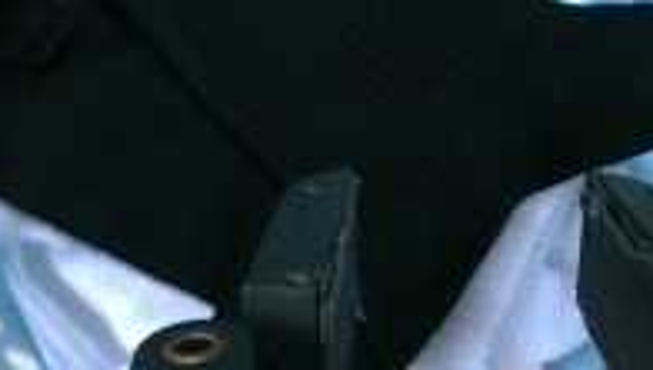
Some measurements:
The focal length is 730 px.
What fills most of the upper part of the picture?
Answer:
It is a piece of black fabric with a ribbed texture.
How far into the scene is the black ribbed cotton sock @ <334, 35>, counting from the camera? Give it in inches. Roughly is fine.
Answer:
~6 inches.
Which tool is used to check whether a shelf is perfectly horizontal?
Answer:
A spirit level
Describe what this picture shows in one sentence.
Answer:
A close-up of dark gripper fingers in front of black ribbed fabric, with white cloth and patches of light blue around it.
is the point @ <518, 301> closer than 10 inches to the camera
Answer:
Yes.
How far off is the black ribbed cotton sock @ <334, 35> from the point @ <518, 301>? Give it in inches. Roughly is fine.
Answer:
~3 inches.
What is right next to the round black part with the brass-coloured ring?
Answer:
A dark, blocky gripper finger is right next to it.
